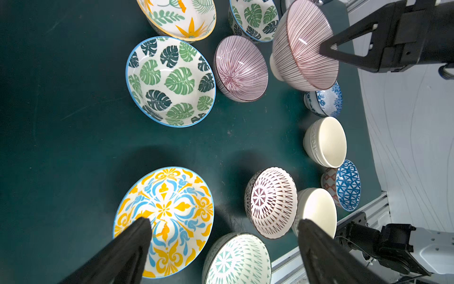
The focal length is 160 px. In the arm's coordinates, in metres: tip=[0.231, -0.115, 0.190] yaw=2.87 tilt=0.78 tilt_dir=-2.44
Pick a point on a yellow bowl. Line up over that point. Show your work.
Yellow bowl: at (180, 19)
Going straight down, the gripper lands at: (171, 189)
Offset right in the image ≈ 0.003 m
Offset up in the image ≈ 0.271 m
Image right, in the arm's axes = (cos(yaw), sin(yaw)) = (cos(2.87), sin(2.87)) = (-0.963, 0.268)
Image up, in the arm's axes = (-sin(yaw), cos(yaw)) = (-0.268, -0.963)
Move = offset right · image right + offset up · image up = 0.003 · (-0.963, 0.268) + 0.271 · (-0.268, -0.963) = (-0.076, -0.260) m
Goal = tip + move = (0.231, -0.115) + (-0.076, -0.260) = (0.155, -0.375) m
Length of the move = √((-0.076)² + (-0.260)²) = 0.271 m
Lined up to begin with (within 0.02 m)? 0.271 ≥ 0.02, so no
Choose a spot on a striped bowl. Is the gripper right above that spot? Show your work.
Striped bowl: at (316, 66)
Going straight down, the gripper lands at: (171, 189)
Offset right in the image ≈ 0.182 m
Offset up in the image ≈ 0.172 m
Image right, in the arm's axes = (cos(yaw), sin(yaw)) = (cos(2.87), sin(2.87)) = (-0.963, 0.268)
Image up, in the arm's axes = (-sin(yaw), cos(yaw)) = (-0.268, -0.963)
Move = offset right · image right + offset up · image up = 0.182 · (-0.963, 0.268) + 0.172 · (-0.268, -0.963) = (-0.221, -0.117) m
Goal = tip + move = (0.231, -0.115) + (-0.221, -0.117) = (0.010, -0.232) m
Length of the move = √((-0.221)² + (-0.117)²) = 0.250 m
Lined up (within 0.02 m)? 0.250 ≥ 0.02, so no
